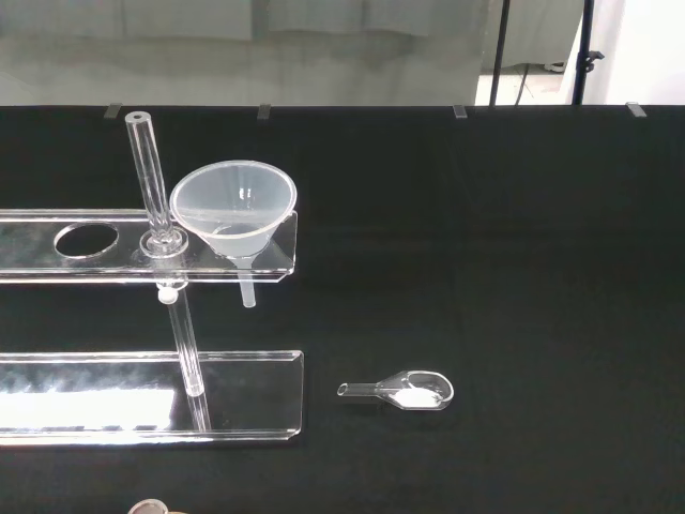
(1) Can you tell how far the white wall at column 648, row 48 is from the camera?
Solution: 130.3 cm
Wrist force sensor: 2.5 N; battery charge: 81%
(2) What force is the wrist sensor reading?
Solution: 2.5 N
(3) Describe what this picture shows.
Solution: A clear plastic stand holds a translucent funnel and a clear upright tube on a black surface, with a small clear scoop-like vessel holding something white lying to the right.
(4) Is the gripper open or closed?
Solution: Can't tell, no gripper is visible.
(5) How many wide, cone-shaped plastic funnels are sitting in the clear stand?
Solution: There is one cone-shaped funnel in the stand.
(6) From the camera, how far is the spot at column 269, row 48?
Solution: 134.0 cm
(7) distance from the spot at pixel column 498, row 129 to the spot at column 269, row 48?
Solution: 56.9 cm
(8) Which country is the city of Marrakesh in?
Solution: Marrakesh is in Morocco.
